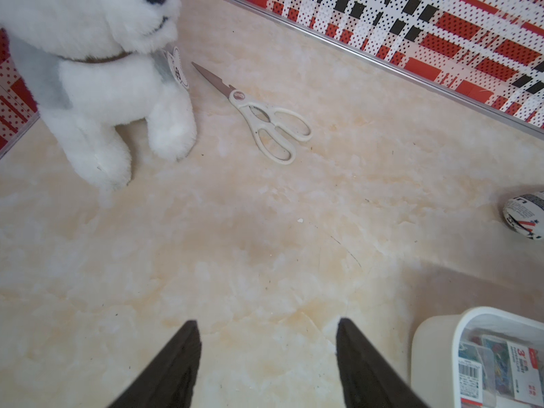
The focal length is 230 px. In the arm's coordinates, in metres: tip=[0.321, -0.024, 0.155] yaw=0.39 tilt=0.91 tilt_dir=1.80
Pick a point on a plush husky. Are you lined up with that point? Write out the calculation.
Plush husky: pixel (106, 88)
Going straight down, the gripper lands at: (238, 320)
Offset right in the picture ~ -0.117 m
Offset up in the picture ~ 0.156 m
Picture right, in the arm's axes = (cos(yaw), sin(yaw)) = (cos(0.39), sin(0.39)) = (0.925, 0.380)
Picture up, in the arm's axes = (-sin(yaw), cos(yaw)) = (-0.380, 0.925)
Move = offset right * picture right + offset up * picture up = -0.117 * (0.925, 0.380) + 0.156 * (-0.380, 0.925) = (-0.168, 0.100) m
Goal = tip + move = (0.321, -0.024) + (-0.168, 0.100) = (0.153, 0.076) m
Length of the move = sqrt((-0.168)**2 + 0.100**2) = 0.196 m
Lined up (within 0.02 m)? 0.196 >= 0.02, so no
